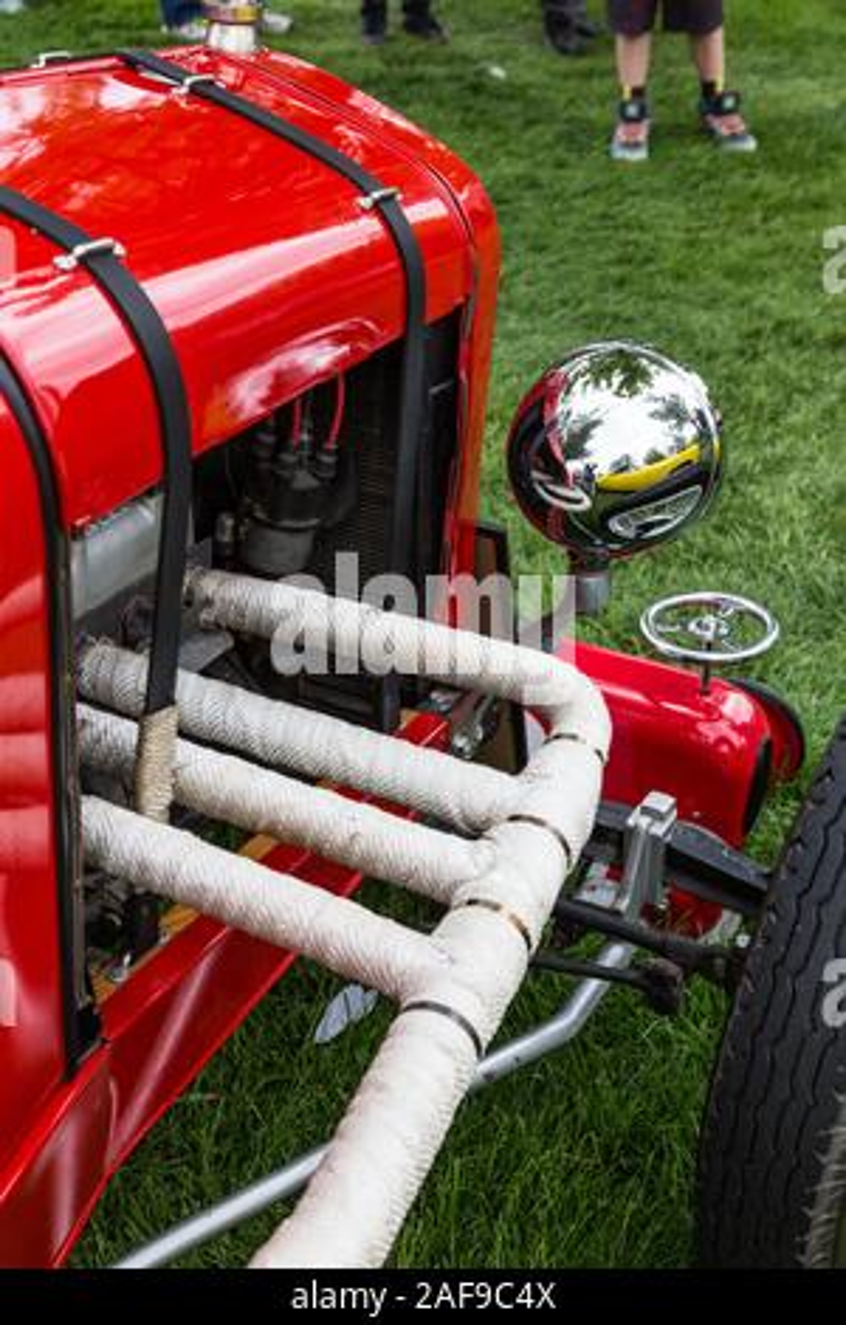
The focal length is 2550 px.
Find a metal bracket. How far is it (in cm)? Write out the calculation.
Pixel: (647, 852)
Endpoints: (635, 914), (658, 793)
Size in pixels = sqrt((658 - 635)^2 + (914 - 793)^2) = 123 px
Real size ≈ 13.9 cm
Depth = focal length * real size / size in pixels = 2550 * 13.9 / 123 = 288.2 cm
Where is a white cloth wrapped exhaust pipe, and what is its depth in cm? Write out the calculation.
Pixel: (477, 917)
Endpoints: (382, 1261), (404, 618)
Size in pixels = sqrt((404 - 382)^2 + (1261 - 618)^2) = 643 px
Real size ≈ 61.5 cm
Depth = focal length * real size / size in pixels = 2550 * 61.5 / 643 = 243.9 cm
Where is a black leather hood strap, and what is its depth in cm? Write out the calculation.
Pixel: (404, 249)
Endpoints: (150, 52), (410, 570)
Size in pixels = sqrt((410 - 150)^2 + (570 - 52)^2) = 580 px
Real size ≈ 66.0 cm
Depth = focal length * real size / size in pixels = 2550 * 66.0 / 580 = 290.2 cm
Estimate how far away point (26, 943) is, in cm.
251.1
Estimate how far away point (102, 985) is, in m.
2.709
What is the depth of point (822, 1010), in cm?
256.9
